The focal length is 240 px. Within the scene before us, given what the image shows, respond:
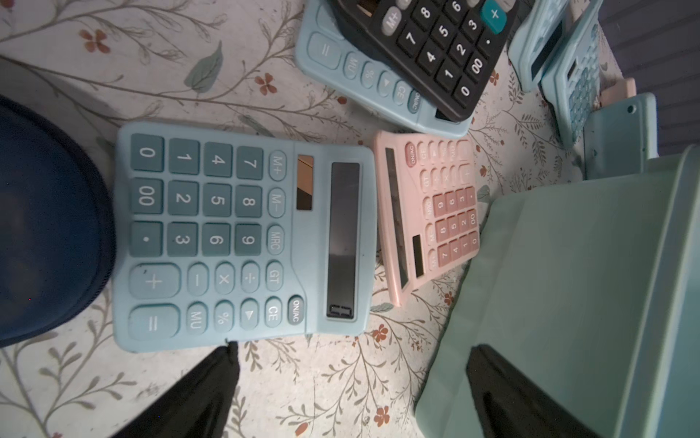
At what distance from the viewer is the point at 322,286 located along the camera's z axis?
0.17 m

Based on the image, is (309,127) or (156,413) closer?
(156,413)

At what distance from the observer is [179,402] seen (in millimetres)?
67

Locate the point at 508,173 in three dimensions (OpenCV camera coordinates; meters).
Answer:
(0.190, -0.051, 0.294)

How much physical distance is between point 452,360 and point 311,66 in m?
0.26

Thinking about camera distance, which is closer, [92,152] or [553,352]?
[92,152]

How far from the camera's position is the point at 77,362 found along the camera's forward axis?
0.433ft

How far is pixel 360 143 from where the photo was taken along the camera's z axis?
20.4 cm

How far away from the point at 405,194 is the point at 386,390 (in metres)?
0.17

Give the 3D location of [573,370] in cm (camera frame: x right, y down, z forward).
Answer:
(13.0, 8.2, 14.2)

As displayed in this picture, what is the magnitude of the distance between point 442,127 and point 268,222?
0.507 feet

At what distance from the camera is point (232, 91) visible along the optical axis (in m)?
0.16

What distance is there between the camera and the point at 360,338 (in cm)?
21.1

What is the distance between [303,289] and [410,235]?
0.297 feet

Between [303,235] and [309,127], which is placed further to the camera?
[309,127]

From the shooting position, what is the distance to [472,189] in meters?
0.24

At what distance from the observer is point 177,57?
14.6 centimetres

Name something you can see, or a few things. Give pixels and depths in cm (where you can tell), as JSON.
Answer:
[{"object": "blue calculator", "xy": [235, 235], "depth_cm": 14.6}, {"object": "pink calculator", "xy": [427, 212], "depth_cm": 20.6}, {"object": "dark blue pouch", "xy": [49, 227]}]
